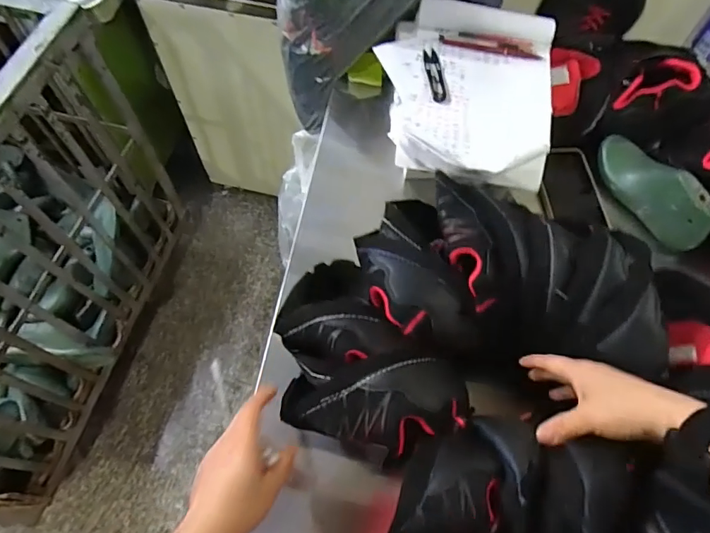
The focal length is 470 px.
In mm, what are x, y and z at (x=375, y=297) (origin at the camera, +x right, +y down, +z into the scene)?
(20, 31, 478)

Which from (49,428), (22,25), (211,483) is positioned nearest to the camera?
(211,483)

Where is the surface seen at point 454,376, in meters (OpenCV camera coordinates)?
(0.103, 0.115, 0.491)

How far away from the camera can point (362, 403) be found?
0.413 meters

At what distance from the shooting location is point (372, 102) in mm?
774

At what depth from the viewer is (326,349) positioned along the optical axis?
43.8 centimetres

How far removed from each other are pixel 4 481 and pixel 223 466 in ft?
2.612

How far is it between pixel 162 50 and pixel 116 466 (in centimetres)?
103.9

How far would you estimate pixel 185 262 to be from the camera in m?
1.477

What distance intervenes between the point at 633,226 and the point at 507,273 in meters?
0.332

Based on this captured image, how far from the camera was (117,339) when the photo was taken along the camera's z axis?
1114mm

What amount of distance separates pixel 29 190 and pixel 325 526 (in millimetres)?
1139

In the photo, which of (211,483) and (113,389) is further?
(113,389)

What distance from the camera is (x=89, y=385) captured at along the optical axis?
3.481 ft

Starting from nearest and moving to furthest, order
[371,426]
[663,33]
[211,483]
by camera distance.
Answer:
[211,483] → [371,426] → [663,33]

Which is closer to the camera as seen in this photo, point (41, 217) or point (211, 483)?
point (211, 483)

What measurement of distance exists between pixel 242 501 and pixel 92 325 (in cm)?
90.3

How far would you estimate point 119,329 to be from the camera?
1.113m

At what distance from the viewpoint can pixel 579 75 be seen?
2.400ft

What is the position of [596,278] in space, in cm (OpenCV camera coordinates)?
(22.7, 1.1, 44.4)

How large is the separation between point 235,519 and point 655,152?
2.394ft

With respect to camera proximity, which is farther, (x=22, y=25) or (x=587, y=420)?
(x=22, y=25)

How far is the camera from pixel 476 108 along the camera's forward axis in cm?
63.3
